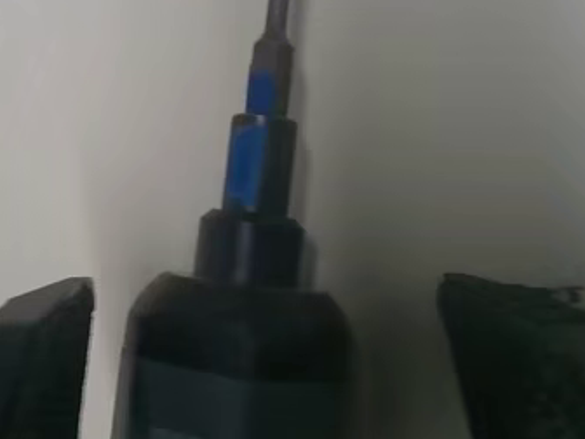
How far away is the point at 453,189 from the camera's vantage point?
104 millimetres

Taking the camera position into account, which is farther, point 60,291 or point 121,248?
point 121,248

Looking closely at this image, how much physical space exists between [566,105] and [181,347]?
0.064 metres

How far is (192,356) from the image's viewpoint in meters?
0.088

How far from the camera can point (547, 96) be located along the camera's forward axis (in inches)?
4.06

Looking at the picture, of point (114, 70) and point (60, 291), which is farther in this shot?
point (114, 70)

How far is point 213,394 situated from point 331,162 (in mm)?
40

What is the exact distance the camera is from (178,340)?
0.296 feet

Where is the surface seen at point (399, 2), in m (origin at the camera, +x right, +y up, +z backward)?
(0.016, 0.033, -0.107)

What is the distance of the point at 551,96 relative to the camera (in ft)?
0.338

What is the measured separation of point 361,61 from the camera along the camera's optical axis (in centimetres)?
10.7

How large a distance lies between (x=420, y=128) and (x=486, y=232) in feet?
0.059

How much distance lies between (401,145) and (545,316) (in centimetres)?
3.5

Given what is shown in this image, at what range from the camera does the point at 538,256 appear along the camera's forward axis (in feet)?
0.334

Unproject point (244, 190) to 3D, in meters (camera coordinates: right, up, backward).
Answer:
(-0.007, 0.004, -0.102)

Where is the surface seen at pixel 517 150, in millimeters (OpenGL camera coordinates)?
(32, 10, -104)

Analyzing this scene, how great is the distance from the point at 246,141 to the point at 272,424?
0.041 metres

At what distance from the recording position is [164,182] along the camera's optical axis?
11.6 cm

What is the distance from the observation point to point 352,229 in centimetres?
10.6
